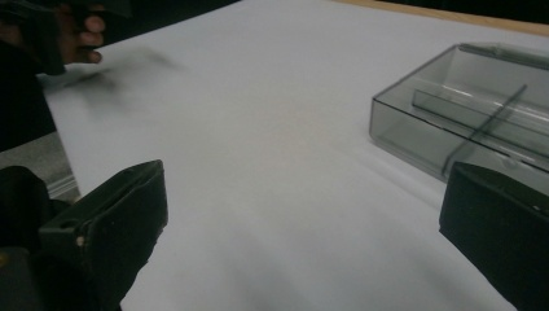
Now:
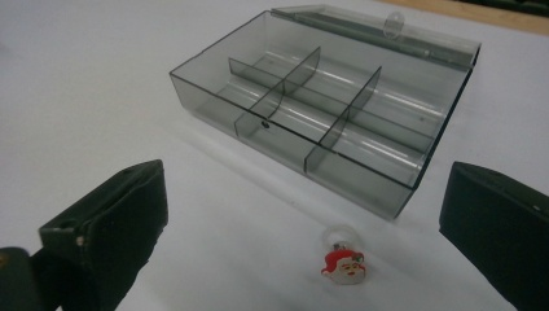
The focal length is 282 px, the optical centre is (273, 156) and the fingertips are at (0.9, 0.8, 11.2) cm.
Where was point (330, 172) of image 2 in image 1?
out of view
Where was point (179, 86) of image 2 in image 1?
[379, 112]
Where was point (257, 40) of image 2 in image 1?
[440, 74]
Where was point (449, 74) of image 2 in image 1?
out of view
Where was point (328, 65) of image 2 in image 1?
[529, 106]
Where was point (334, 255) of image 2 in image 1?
out of view
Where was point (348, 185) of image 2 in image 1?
out of view
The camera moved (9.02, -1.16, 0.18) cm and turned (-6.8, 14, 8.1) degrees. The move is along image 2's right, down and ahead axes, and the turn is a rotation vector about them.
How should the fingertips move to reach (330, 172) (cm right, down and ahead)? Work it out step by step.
Match in image 1: out of view, so can't triangulate
Depth: about 17.1 cm
Right of the camera = (x - centre x) * depth / focal length = (330 - 273) * 17.1 / 282 = 3.5 cm
Down from the camera = (y - centre y) * depth / focal length = (172 - 156) * 17.1 / 282 = 1.0 cm
From the fingertips = (right, down, depth) - fingertips = (3.5, 1.0, 17.1) - (0.9, 0.8, 11.2) = (2.6, 0.2, 5.9) cm
Would the fingertips close on that exact spot? no
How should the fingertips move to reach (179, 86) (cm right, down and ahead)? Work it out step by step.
Match in image 1: (379, 112)
Lens distortion: small
Without the rotation = (379, 112) rotated by (6.8, -14, -8.1) degrees = (298, 71)
Parallax in x = 298 - 179 = 119 px
Pixels from centre = 298 - 273 = 25 px
Depth = (focal length * move right - pixels from centre * move ahead) / parallax = (282 * 9.02 - 25 * 0.18) / 119 = (2543.64 - 4.5) / 119 = 2539.14 / 119 = 21.3 cm
Right of the camera = (x - centre x) * depth / focal length = (179 - 273) * 21.3 / 282 = -7.1 cm
Down from the camera = (y - centre y) * depth / focal length = (86 - 156) * 21.3 / 282 = -5.3 cm
From the fingertips = (right, down, depth) - fingertips = (-7.1, -5.3, 21.3) - (0.9, 0.8, 11.2) = (-8.0, -6.1, 10.1) cm
Would the fingertips close on that exact spot? no
